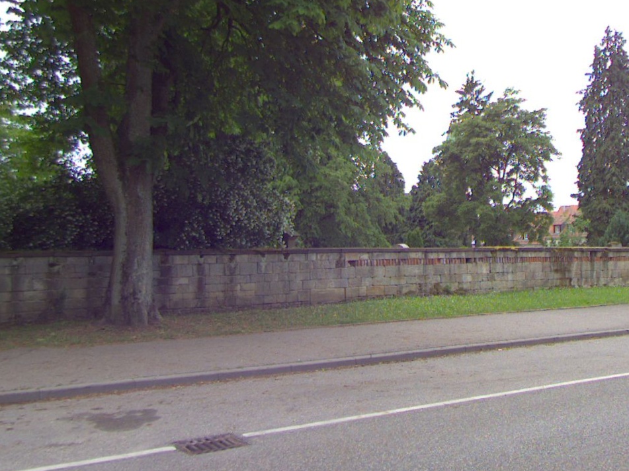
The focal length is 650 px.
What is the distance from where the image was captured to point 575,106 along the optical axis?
5431cm

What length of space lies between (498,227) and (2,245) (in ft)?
146

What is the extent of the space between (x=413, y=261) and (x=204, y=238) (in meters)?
5.59

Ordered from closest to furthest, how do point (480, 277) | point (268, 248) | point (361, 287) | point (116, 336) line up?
point (116, 336)
point (268, 248)
point (361, 287)
point (480, 277)

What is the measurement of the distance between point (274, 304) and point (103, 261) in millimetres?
3654

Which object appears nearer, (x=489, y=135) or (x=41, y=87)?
(x=41, y=87)

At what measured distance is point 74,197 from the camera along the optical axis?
48.5ft

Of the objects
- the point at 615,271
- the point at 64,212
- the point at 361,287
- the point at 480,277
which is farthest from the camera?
the point at 615,271

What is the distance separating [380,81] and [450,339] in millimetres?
5209

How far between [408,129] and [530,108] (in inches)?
1688

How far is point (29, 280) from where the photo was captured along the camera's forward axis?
13148 millimetres

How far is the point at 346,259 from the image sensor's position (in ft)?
53.8

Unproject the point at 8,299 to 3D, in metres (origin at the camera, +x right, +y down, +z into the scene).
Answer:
(-5.80, 1.17, 12.98)

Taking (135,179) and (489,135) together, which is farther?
(489,135)

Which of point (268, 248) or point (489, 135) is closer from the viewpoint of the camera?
point (268, 248)

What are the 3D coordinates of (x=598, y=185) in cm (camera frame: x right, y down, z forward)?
(2382, -403, 5283)

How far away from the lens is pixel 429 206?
192 ft

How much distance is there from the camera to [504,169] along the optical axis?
59530 mm

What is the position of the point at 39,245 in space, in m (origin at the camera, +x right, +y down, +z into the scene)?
(-5.43, 0.19, 13.44)

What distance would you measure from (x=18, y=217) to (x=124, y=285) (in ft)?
12.4

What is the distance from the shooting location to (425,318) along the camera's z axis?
1285cm

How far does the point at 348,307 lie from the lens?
549 inches

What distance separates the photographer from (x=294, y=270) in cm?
1556
